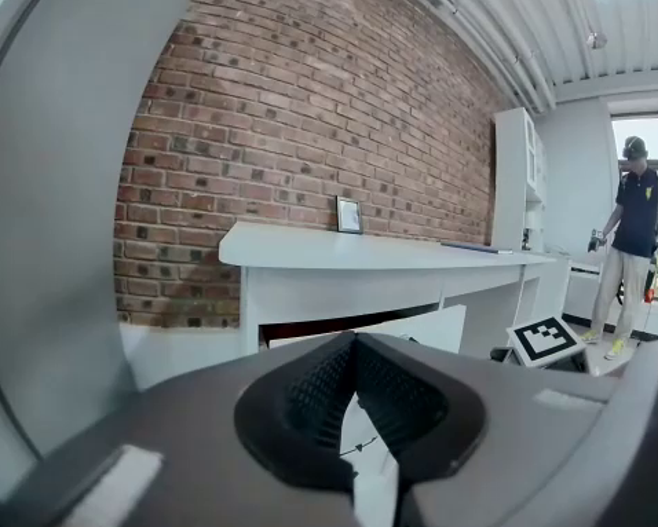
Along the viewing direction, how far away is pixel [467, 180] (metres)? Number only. 1.146
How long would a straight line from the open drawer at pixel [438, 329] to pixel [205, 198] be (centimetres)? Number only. 71.1
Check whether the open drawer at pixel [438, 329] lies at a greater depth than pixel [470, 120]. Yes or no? no
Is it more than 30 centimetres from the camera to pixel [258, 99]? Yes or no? yes
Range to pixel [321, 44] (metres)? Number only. 0.589
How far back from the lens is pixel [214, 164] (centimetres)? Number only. 58.5
